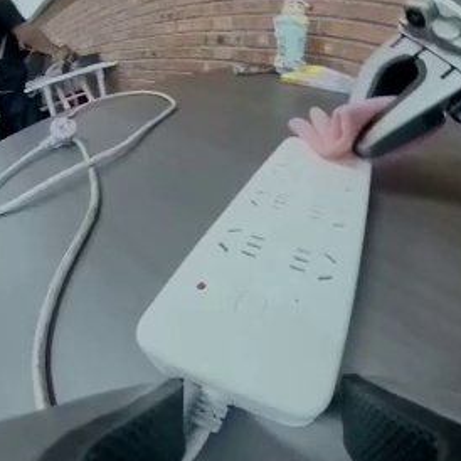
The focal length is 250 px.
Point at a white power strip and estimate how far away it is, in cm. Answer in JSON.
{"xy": [253, 313], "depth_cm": 10.6}
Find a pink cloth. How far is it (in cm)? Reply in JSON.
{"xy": [332, 135], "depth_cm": 19.4}
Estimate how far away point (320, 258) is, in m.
0.129
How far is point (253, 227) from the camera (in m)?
0.143
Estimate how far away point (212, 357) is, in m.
0.093
